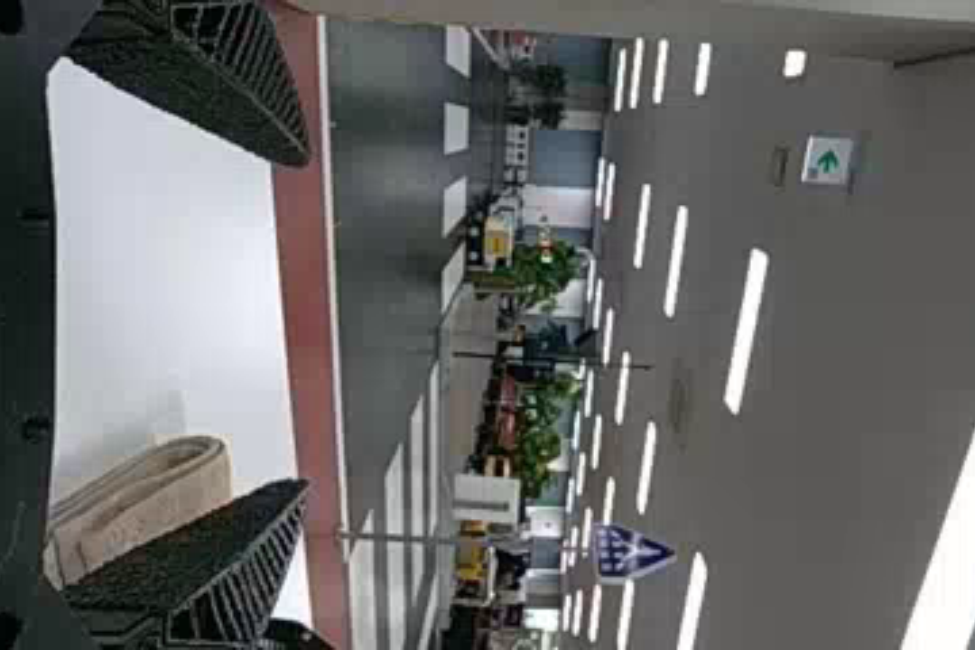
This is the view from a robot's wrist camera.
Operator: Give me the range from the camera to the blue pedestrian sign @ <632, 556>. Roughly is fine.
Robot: Roughly 136 inches.
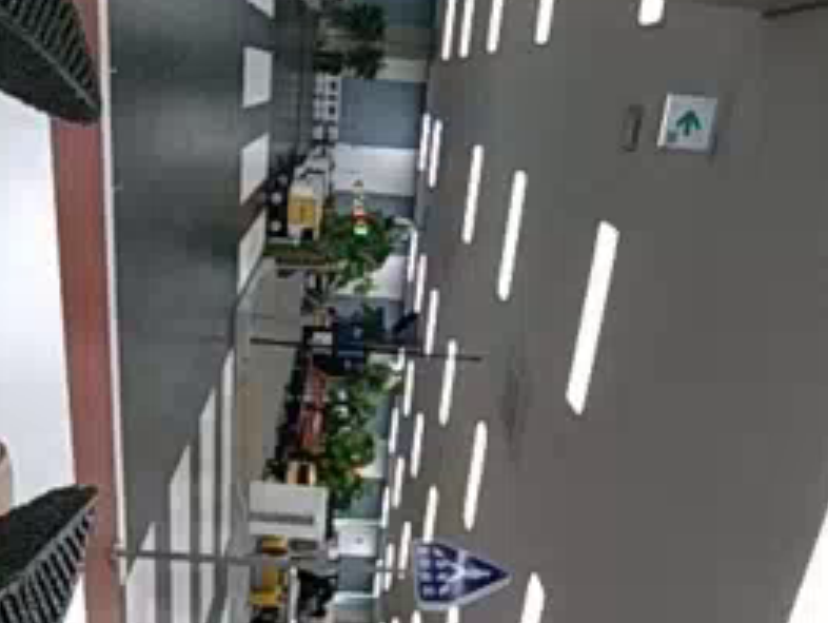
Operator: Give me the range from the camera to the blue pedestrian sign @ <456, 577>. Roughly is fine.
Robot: Roughly 137 inches.
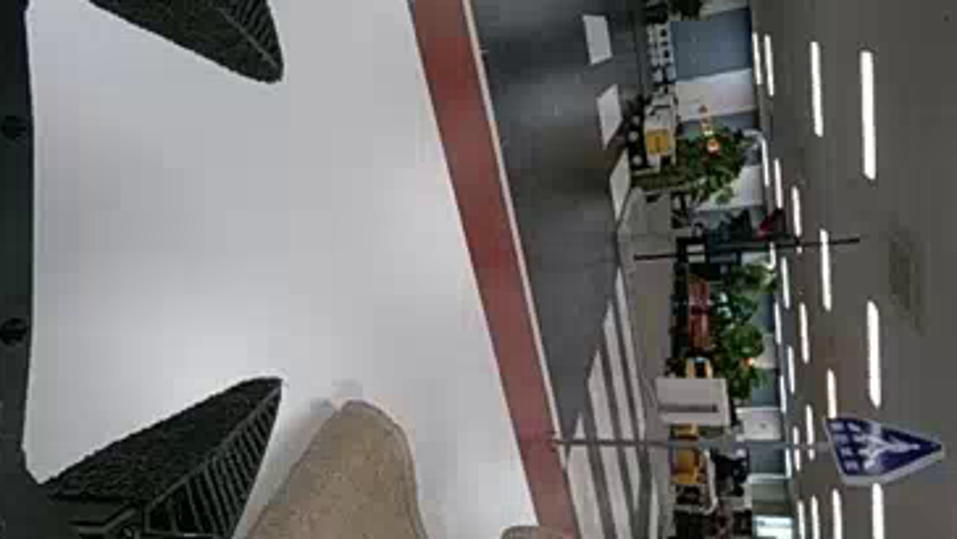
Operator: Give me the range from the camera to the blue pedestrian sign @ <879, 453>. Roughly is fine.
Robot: Roughly 111 inches.
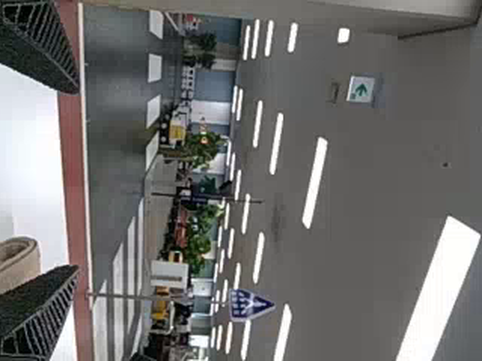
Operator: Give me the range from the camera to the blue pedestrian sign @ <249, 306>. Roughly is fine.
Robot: Roughly 137 inches.
